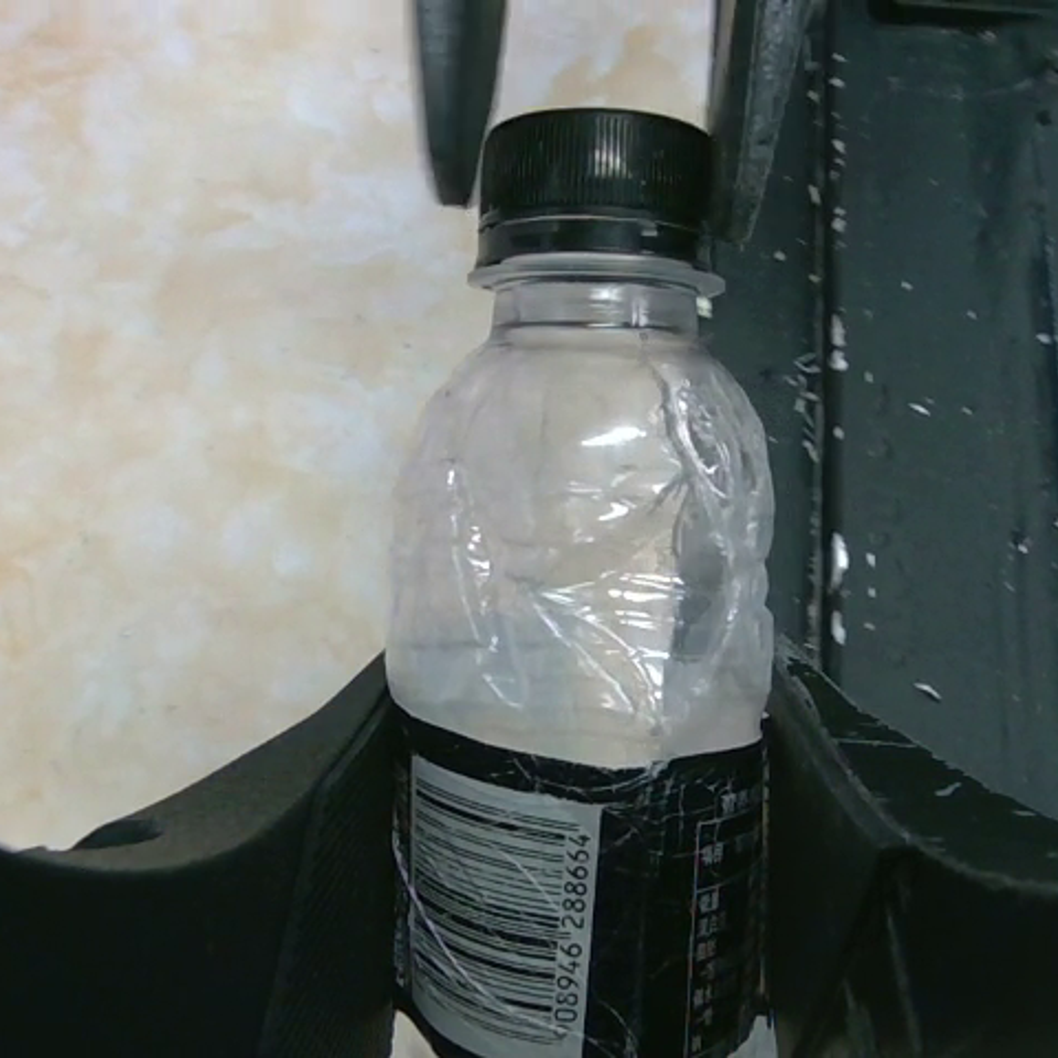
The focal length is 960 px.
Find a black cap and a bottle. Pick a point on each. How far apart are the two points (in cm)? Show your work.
Black cap: pixel (598, 175), depth: about 10.7 cm
Bottle: pixel (585, 508), depth: about 10.3 cm
Gap in the image plane: about 3.7 cm
Depth gap = 10.7 - 10.3 = 0.4 cm
Total distance = sqrt(gap in the image plane^2 + depth gap^2) = sqrt(3.7^2 + 0.4^2) = 3.7 cm
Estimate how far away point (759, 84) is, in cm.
10.0
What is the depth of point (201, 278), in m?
0.269
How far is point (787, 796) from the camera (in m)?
0.111
